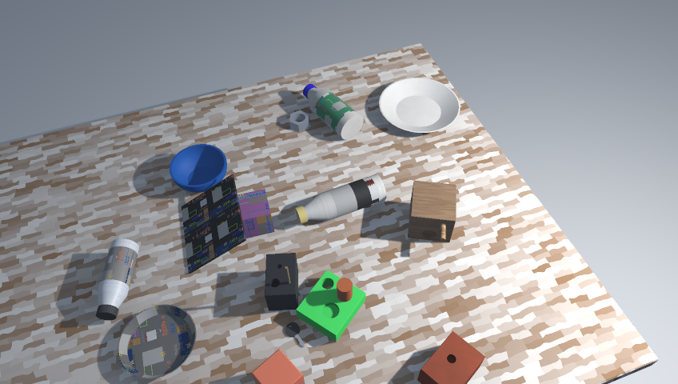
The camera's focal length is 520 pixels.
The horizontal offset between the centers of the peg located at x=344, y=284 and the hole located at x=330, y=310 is 34 mm.
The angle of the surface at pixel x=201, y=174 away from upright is 90°.
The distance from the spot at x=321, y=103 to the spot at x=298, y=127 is 67 mm.
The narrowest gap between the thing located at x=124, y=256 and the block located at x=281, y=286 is 223 mm.
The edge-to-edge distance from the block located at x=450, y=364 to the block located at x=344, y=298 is 130 mm.
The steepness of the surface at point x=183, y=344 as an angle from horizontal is 0°.
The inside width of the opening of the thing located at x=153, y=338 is 113 mm.
